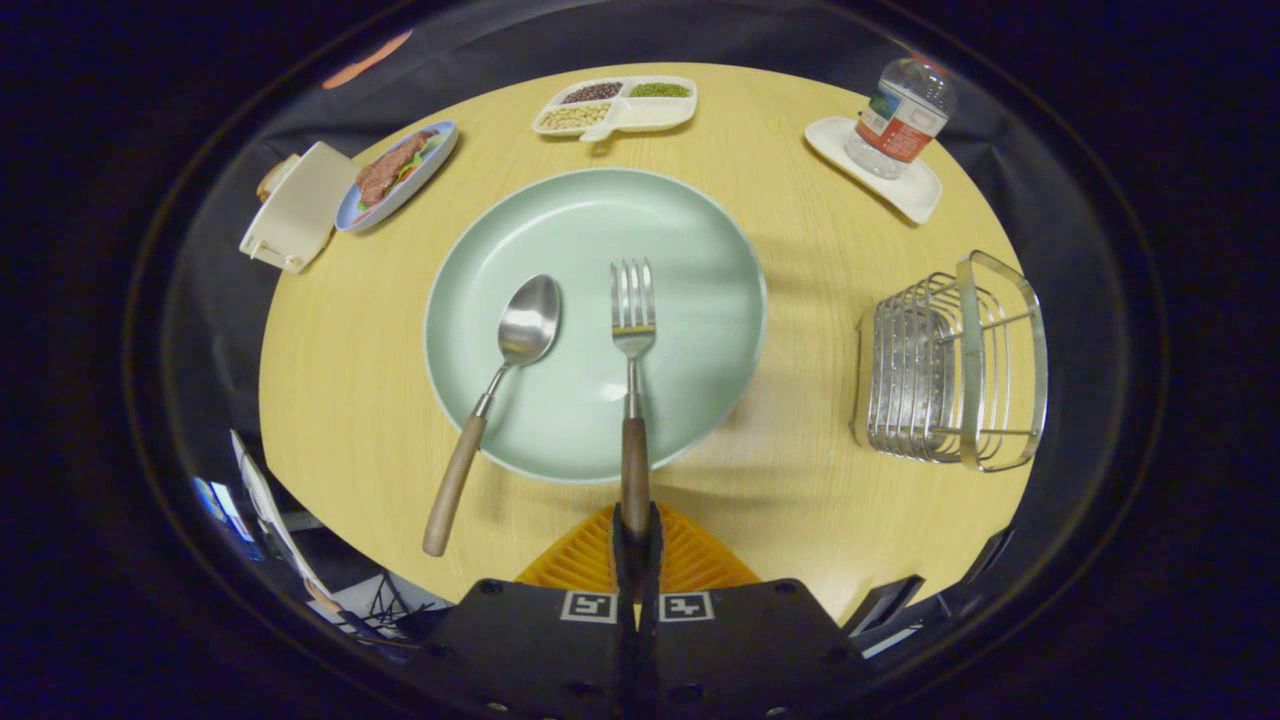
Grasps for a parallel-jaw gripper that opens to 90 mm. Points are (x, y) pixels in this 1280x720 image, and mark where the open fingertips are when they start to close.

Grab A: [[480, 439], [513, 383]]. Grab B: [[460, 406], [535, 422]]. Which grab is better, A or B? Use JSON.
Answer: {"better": "B", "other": "too_narrow"}

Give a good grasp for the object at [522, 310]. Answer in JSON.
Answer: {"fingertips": [[465, 400], [533, 439]]}

